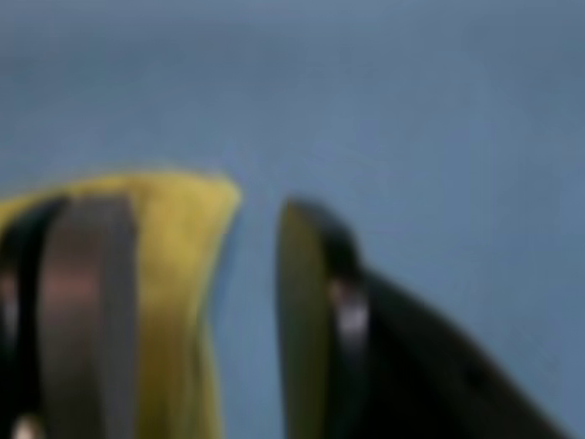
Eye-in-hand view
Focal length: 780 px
At what distance from the camera does the spot at column 320, row 116 appear?
A. 1420mm B. 730mm C. 376mm D. 193mm
=> D. 193mm
The bare table at column 567, row 63: more than 100mm from the lens or not?
A. No B. Yes
=> B. Yes
How far away does the spot at column 229, row 344 sit from the point where this was shot?
A. 96mm B. 179mm C. 51mm D. 335mm
=> B. 179mm
What's the distance to the spot at column 87, row 127 from the camera position?
A. 103mm B. 199mm
=> B. 199mm
Camera distance of the spot at column 379, row 151?
A. 189mm B. 654mm C. 286mm D. 432mm
=> A. 189mm
From this vantage point, how far off is the spot at column 363, row 109?
A. 193mm B. 105mm
=> A. 193mm
Estimate the camera's range to the spot at column 484, row 290.
A. 82mm B. 381mm C. 176mm
=> C. 176mm
Estimate how far from the lens the spot at column 53, row 76 is.
A. 205mm B. 96mm
=> A. 205mm
